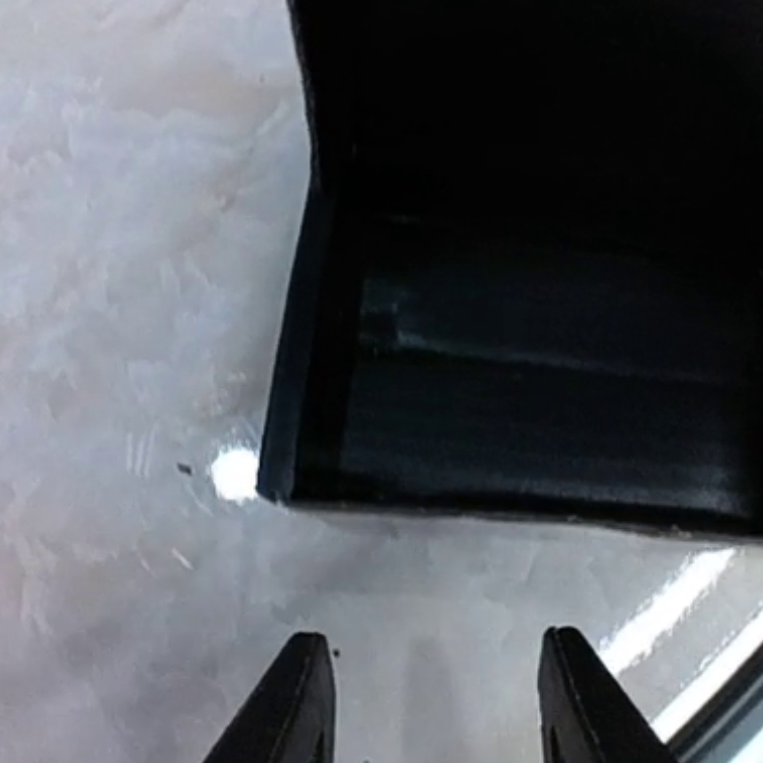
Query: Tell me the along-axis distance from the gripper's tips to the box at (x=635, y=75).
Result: 7.8 centimeters
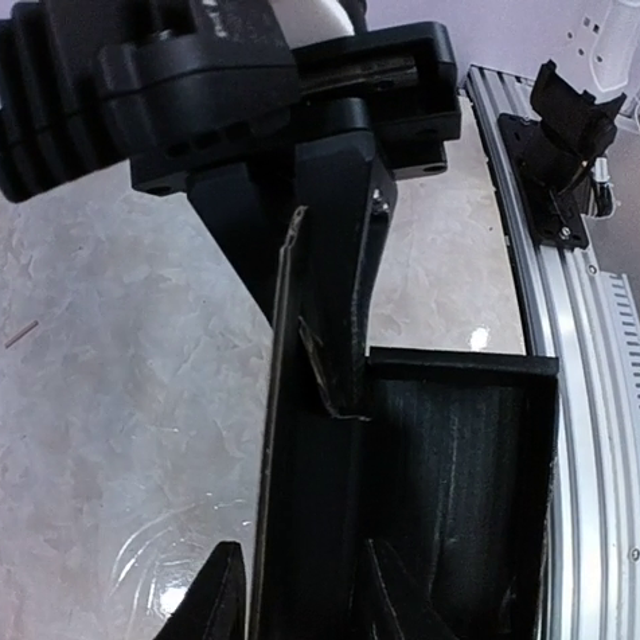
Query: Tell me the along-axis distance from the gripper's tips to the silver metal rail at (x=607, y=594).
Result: 9.3 centimeters
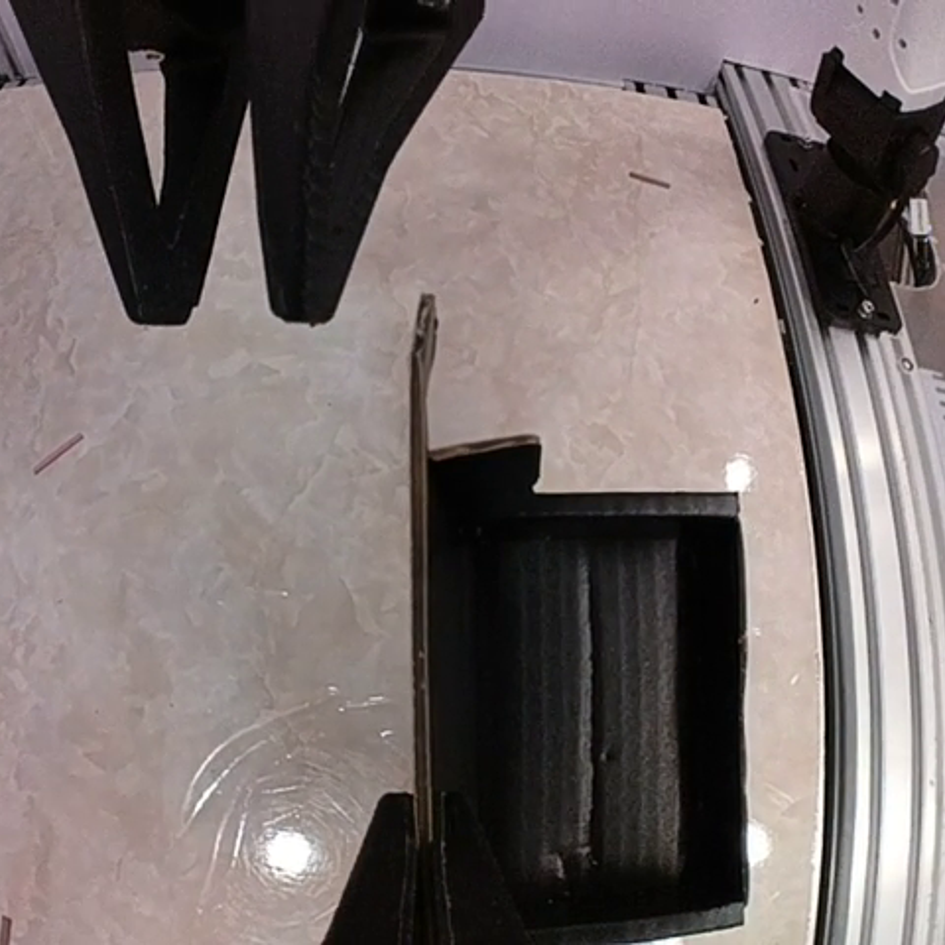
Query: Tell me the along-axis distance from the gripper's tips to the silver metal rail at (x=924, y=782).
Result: 11.2 centimeters
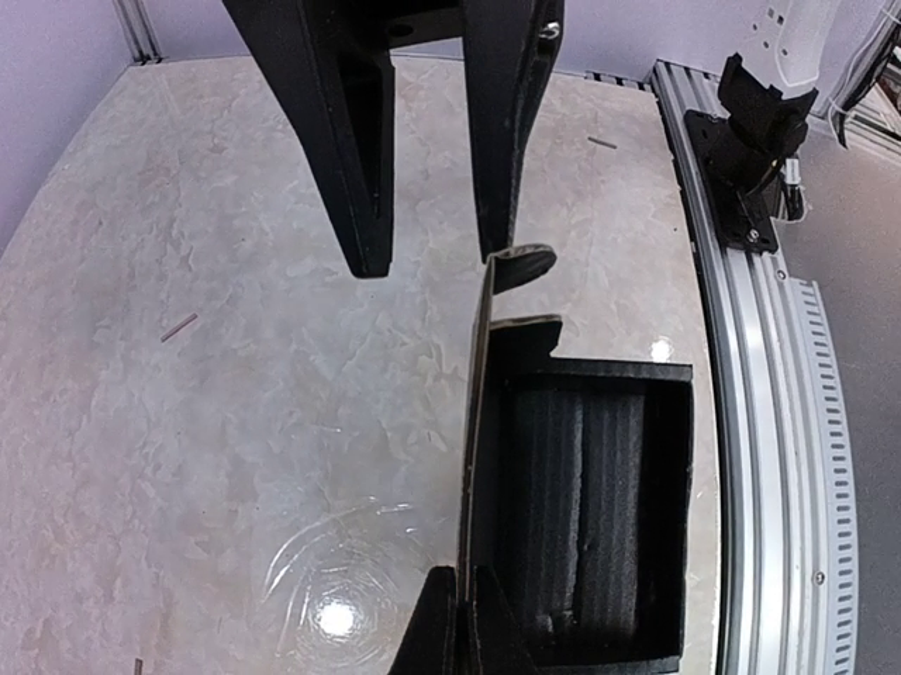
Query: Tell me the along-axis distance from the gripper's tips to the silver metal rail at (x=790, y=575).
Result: 11.6 centimeters
